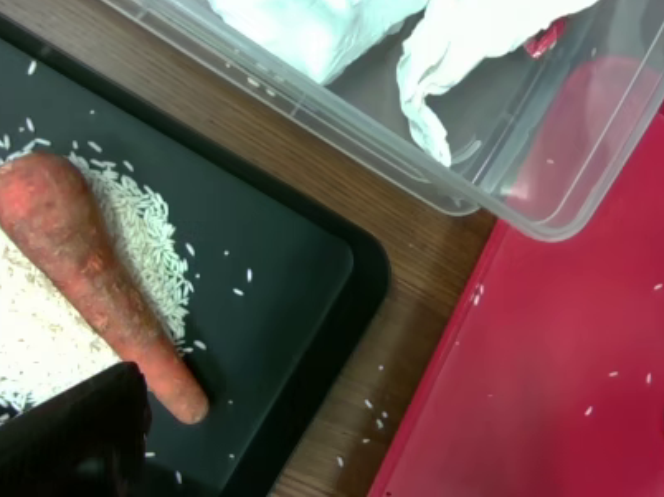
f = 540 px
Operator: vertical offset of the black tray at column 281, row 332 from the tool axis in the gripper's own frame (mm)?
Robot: Down 118 mm
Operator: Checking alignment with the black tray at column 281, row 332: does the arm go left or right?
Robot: Left
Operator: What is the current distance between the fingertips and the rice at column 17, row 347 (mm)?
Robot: 241 mm
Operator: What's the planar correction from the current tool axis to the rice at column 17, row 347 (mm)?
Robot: Left 184 mm, down 98 mm
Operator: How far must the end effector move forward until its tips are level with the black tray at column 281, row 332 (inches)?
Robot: 6.2 in
